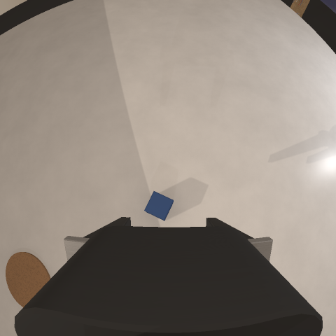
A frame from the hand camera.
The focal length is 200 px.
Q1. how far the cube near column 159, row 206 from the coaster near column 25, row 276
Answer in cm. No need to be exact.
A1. 24 cm

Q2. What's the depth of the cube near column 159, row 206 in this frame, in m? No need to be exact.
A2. 0.23 m

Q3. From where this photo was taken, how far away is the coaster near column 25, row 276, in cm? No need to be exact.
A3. 22 cm

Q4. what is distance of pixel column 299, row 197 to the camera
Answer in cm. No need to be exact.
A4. 26 cm

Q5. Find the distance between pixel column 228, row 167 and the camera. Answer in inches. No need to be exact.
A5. 11 in

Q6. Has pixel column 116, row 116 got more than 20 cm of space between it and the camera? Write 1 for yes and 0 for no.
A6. 1

